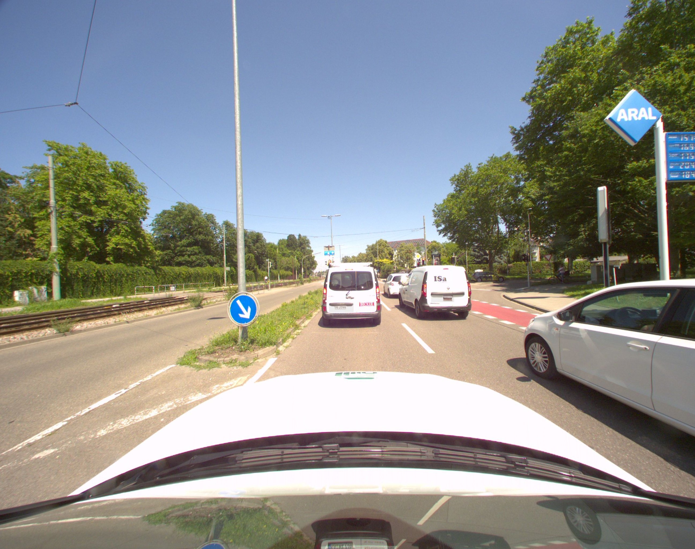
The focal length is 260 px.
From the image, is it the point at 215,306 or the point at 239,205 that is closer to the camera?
the point at 239,205

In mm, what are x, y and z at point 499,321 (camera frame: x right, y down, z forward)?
(4546, 1470, 8006)

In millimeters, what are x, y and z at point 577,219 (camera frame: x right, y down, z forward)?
(17620, -4120, 20386)

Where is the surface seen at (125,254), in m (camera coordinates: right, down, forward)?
(-25.50, -2.06, 29.25)

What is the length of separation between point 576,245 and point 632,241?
226 inches

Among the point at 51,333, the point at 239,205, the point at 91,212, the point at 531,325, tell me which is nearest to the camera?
the point at 531,325

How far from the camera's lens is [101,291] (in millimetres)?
22564

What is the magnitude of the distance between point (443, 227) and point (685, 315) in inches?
1713

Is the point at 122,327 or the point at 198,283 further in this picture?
the point at 198,283

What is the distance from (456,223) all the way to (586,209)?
2372cm

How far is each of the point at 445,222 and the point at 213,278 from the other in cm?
3871

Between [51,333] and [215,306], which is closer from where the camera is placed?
[51,333]

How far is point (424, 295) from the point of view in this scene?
8261mm

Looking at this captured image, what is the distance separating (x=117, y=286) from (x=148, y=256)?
16.5 feet

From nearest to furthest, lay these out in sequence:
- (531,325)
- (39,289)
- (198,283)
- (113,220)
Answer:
(531,325) → (39,289) → (113,220) → (198,283)

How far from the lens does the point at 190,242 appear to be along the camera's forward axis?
44793 millimetres

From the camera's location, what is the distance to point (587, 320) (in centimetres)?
308

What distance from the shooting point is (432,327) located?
7.30 meters

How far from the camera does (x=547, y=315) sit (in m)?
3.67

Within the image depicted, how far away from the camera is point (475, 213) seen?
1535 inches

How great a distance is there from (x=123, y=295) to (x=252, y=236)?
46.5 meters

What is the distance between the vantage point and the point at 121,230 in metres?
25.1

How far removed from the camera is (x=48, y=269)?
1853 cm
